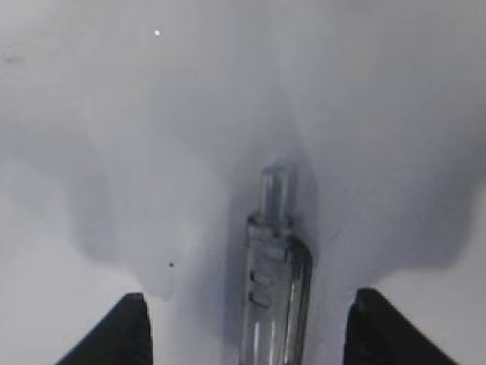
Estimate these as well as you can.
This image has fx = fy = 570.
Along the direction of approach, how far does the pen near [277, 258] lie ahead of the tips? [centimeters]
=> Around 1 cm forward.
